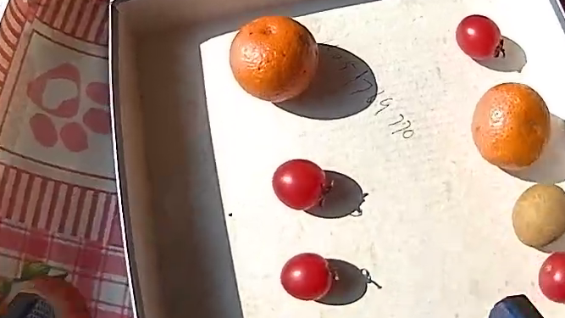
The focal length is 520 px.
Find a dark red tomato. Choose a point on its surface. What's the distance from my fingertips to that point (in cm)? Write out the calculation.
Where the fingertips would meet: at (269, 283), depth ≈ 13.1 cm
Dark red tomato: at (300, 182), depth ≈ 21.5 cm
Ahead = object depth - fingertip depth = 21.5 - 13.1 = 8.4 cm
Right of the fingertips ≈ 1.2 cm
Down from the fingertips ≈ -2.0 cm
Straight-line distance = √(ahead² + right² + down²) = √(8.4² + 1.2² + (-2.0)²) = 8.7 cm
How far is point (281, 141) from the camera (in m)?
0.239
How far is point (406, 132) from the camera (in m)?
0.235
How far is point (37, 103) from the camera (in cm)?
24.0
